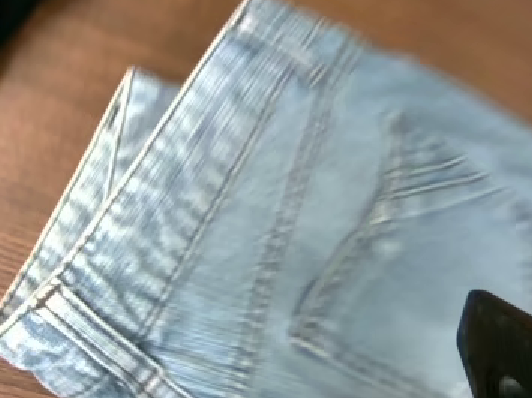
Q1. After turning this image 90 degrees to the right, is the stitched pocket in the top or bottom half?
A1. bottom

Q2. Sweeping sideways from the photo's centre, which direction gets you to the edge without ever passing the stitched pocket, left or right?
A2. left

